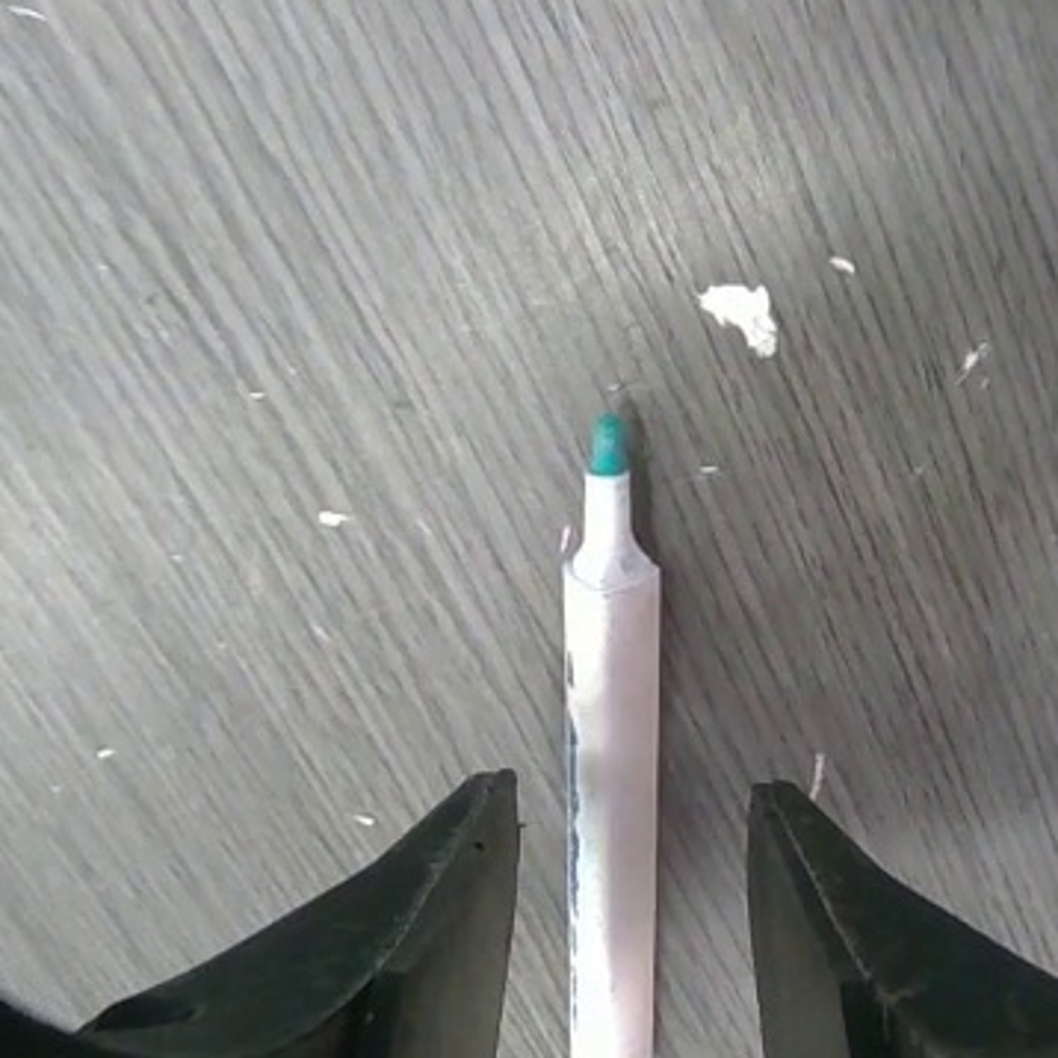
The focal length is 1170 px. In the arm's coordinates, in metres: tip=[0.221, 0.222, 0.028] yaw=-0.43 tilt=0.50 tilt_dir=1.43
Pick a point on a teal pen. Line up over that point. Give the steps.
Teal pen: at (613, 681)
Where the gripper would land: (645, 756)
Error right in the image: about -0.004 m
Error up in the image: about 0.013 m
Image right, in the arm's axes = (cos(yaw), sin(yaw)) = (cos(-0.43), sin(-0.43)) = (0.909, -0.417)
Image up, in the arm's axes = (-sin(yaw), cos(yaw)) = (0.417, 0.909)
Move = error right * image right + error up * image up = -0.004 * (0.909, -0.417) + 0.013 * (0.417, 0.909) = (0.002, 0.013) m
Target = tip + move = (0.221, 0.222) + (0.002, 0.013) = (0.223, 0.235) m
Distance to move = sqrt(0.002^2 + 0.013^2) = 0.013 m
Lined up before the move (within 0.02 m)? 0.013 < 0.02, so yes
